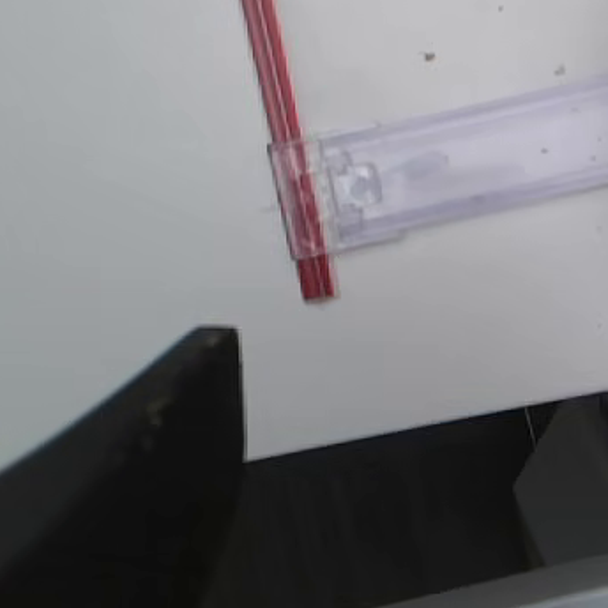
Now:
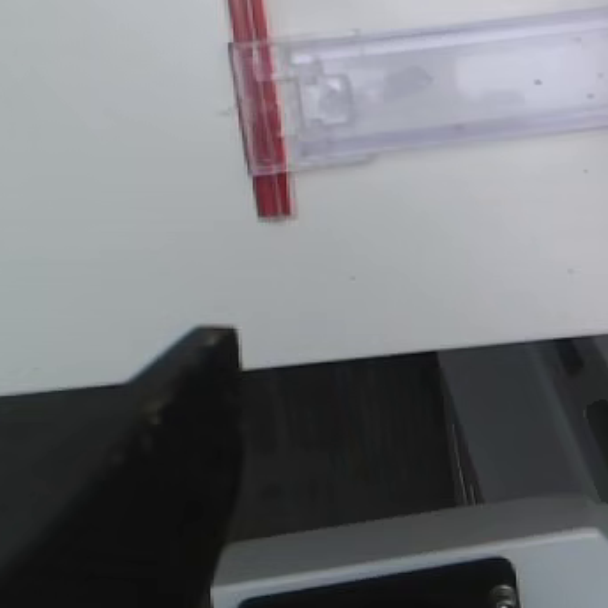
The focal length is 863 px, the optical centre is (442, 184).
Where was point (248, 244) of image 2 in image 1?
[294, 328]
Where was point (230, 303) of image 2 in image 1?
[280, 386]
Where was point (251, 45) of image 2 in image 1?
[287, 144]
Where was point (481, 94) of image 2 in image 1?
[494, 167]
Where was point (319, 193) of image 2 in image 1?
[357, 272]
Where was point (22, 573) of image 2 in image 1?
on the gripper
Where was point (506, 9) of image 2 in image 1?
[508, 90]
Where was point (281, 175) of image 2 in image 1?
[322, 258]
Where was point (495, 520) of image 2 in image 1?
[555, 581]
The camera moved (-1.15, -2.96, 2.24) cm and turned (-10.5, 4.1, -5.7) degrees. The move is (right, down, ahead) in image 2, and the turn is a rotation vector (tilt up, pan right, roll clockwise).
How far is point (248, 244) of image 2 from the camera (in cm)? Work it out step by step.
Match in image 1: (294, 328)
Lens distortion: small
With the camera's turn undone = (294, 328) rotated by (10.5, -4.1, 5.7) degrees = (226, 151)
Disparity in y = 151 − 244 = -93 px
Pixels from centre = 151 − 184 = -33 px
Depth = (focal length × move down − pixels from centre × move ahead) / disparity = (863 × (-2.96) − (-33) × 2.24) / (-93) = (-2554.48 − (-73.92)) / (-93) = -2480.56 / (-93) = 26.7 cm
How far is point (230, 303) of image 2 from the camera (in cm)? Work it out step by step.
Match in image 1: (280, 386)
Lens distortion: small
With the camera's turn undone = (280, 386) rotated by (10.5, -4.1, 5.7) degrees = (208, 207)
Disparity in y = 207 − 303 = -96 px
Pixels from centre = 207 − 184 = 23 px
Depth = (focal length × move down − pixels from centre × move ahead) / disparity = (863 × (-2.96) − 23 × 2.24) / (-96) = (-2554.48 − 51.52) / (-96) = -2606 / (-96) = 27.1 cm
